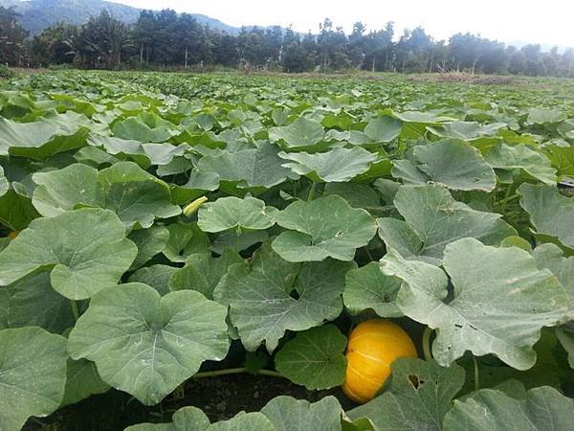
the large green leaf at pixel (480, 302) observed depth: 1.26 metres
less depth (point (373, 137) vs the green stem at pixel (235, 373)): the green stem at pixel (235, 373)
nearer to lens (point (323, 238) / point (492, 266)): point (492, 266)
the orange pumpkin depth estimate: 1.36 metres
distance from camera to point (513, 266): 1.30 metres
